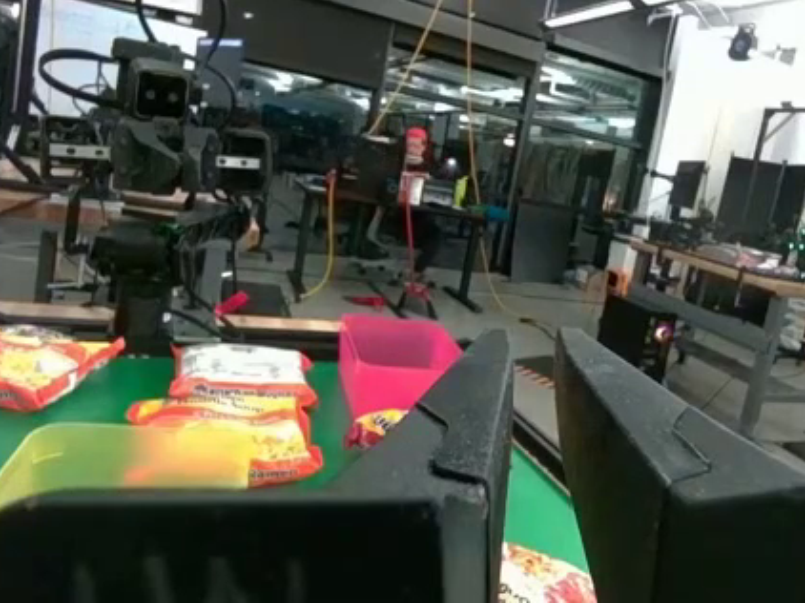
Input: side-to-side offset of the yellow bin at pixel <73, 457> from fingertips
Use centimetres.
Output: left: 24.9
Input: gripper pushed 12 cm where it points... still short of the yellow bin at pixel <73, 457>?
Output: Yes.
